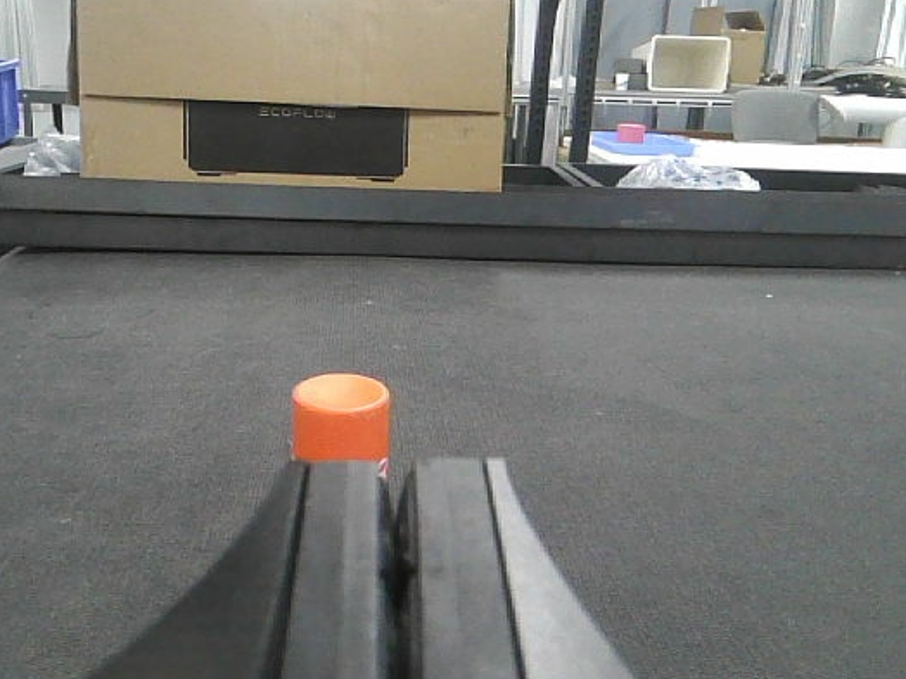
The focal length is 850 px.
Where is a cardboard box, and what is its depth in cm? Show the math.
Location: (255, 82)
Edges: (80, 74), (506, 92)
Span in pixels = √((506 − 80)² + (92 − 74)²) = 426 px
Physical span ≈ 44.3 cm
Depth = focal length × physical span ÷ span in pixels = 850 × 44.3 ÷ 426 = 88.4 cm
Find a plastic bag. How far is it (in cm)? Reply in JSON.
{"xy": [673, 173], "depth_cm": 159.2}
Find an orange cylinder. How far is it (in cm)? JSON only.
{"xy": [339, 410], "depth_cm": 36.0}
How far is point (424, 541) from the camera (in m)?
0.089
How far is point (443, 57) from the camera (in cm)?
88.6
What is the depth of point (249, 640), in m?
0.074
